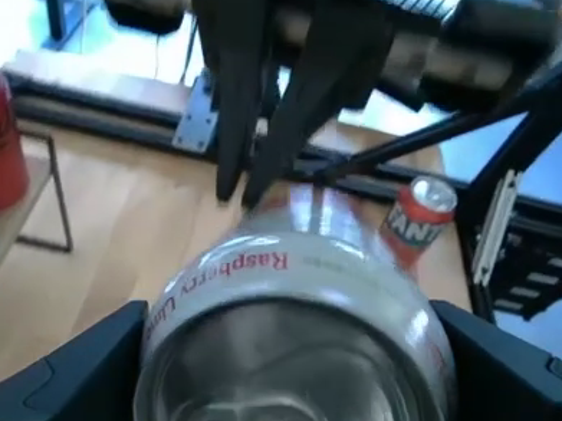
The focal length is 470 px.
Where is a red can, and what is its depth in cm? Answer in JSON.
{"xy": [420, 214], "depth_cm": 53.3}
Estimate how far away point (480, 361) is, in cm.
7.5
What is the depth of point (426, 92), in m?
0.202
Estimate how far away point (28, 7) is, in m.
2.395
